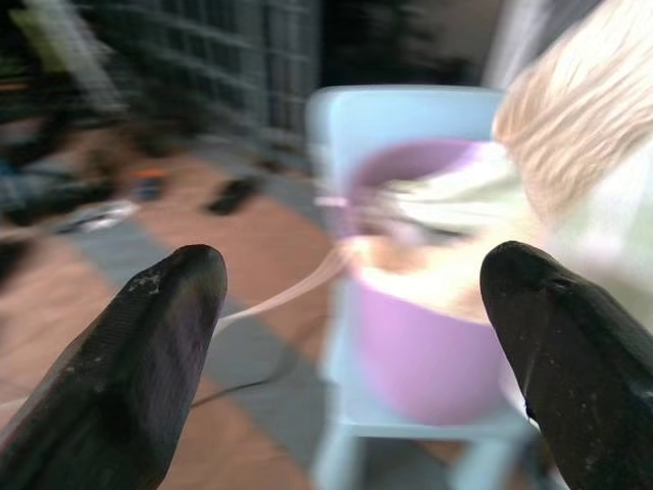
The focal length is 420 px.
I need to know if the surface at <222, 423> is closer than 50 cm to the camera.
no
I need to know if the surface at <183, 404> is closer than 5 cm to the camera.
no
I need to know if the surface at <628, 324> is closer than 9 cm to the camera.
yes
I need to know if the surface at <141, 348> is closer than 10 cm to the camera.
yes
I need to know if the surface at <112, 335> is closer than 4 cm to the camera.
no
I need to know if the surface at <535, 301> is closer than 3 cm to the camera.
no
